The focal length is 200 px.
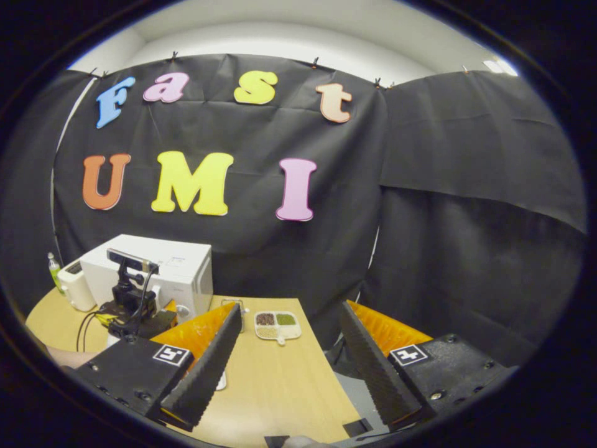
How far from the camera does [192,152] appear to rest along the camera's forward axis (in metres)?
0.75

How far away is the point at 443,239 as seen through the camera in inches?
25.03

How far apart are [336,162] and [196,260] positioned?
75.6 cm

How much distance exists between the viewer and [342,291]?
106.2 cm

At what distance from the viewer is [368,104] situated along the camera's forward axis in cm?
85.0

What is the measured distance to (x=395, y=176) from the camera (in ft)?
2.86

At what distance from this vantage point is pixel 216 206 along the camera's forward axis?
0.82m

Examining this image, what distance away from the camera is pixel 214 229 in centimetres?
83.4

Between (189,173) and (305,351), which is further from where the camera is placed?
(189,173)

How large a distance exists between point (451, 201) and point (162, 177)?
3.975 ft

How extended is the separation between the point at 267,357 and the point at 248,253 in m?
0.54

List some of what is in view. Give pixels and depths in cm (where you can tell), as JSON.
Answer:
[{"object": "wooden table", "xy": [288, 386]}, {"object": "microwave", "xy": [176, 267], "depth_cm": 50.1}, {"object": "tray", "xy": [222, 380]}]

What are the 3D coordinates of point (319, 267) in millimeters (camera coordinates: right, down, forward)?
(108, 252, 993)

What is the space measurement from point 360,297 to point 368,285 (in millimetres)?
113

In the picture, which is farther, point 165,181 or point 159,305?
point 165,181

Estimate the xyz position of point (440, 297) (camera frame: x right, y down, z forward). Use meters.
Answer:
(0.575, 0.324, 0.595)

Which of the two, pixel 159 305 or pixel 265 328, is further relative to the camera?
pixel 265 328

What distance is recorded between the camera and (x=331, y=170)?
0.90 meters
